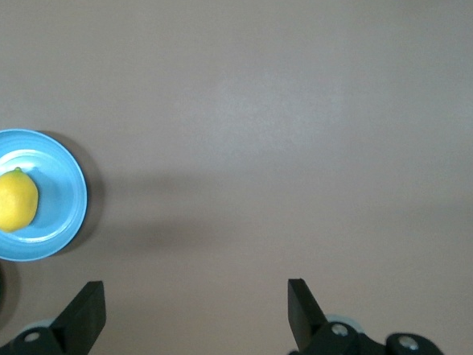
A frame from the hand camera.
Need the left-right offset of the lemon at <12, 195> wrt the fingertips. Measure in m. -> 0.268 m to the left, approximately.
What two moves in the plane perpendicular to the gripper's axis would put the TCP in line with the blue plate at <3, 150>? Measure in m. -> Shift 0.312 m to the left and 0.053 m up.
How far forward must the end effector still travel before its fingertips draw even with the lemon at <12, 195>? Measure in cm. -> Around 26.4 cm forward.
